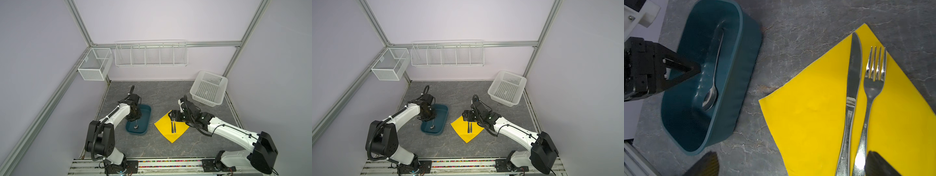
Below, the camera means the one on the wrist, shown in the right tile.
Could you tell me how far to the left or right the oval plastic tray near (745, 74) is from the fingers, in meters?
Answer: 0.076m left
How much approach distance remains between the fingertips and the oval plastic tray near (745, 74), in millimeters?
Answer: 199mm
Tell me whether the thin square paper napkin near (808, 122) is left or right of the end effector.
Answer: right
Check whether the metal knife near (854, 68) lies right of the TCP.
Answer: yes
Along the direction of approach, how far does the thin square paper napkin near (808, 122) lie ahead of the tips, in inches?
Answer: 4.9in
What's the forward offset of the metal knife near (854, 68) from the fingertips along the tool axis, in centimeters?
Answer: 13.9cm
